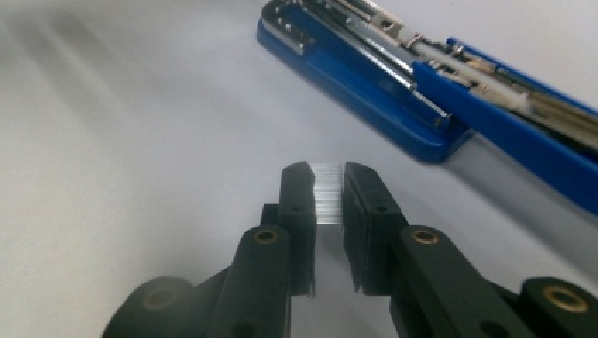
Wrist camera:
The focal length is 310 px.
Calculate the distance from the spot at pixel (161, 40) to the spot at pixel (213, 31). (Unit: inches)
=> about 1.3 inches
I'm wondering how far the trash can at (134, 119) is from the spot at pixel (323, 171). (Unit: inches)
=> trash can not found
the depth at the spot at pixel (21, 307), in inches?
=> about 4.3 inches
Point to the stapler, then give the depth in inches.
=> (394, 85), 5.4 inches
